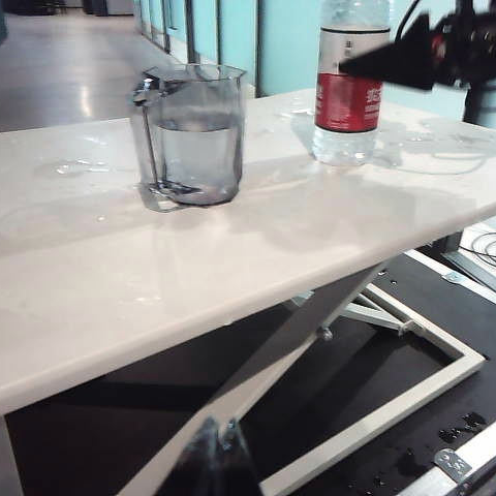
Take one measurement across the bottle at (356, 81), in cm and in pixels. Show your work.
True size ≈ 6.0 cm
Opposite edges: (318, 79), (380, 83)
Apparent size = √((380 - 318)² + (83 - 79)²) = 62 px
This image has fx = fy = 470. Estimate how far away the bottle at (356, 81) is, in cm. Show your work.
Distance from the camera = focal length × true size / apparent size = 470 × 6.0 / 62 = 45.5 cm
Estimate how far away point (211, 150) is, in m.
0.369
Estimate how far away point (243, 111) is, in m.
0.380
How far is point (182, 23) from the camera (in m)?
4.773
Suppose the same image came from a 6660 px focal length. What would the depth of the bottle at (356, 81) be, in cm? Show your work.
Distance from the camera = focal length × true size / apparent size = 6660 × 6.0 / 62 = 644.5 cm
